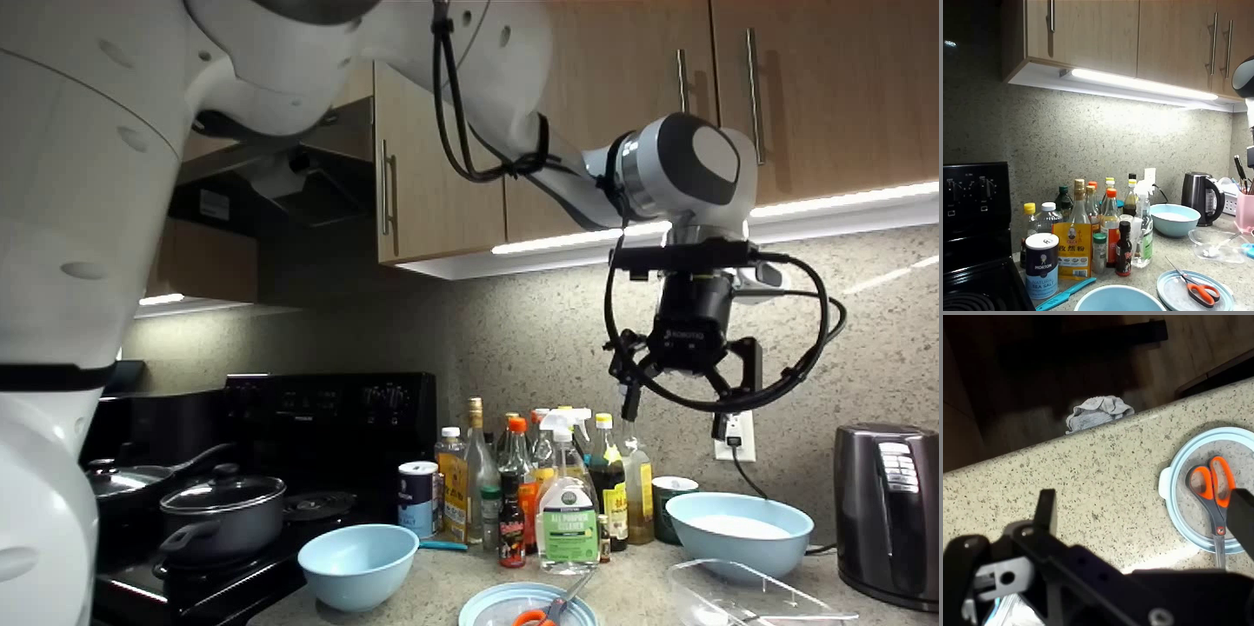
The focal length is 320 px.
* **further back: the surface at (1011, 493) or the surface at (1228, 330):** surface at (1228, 330)
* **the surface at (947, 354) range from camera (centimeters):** 103.2
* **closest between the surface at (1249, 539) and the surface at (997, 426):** surface at (1249, 539)
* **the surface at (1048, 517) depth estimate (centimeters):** 12.6
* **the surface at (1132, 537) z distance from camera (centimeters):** 46.5
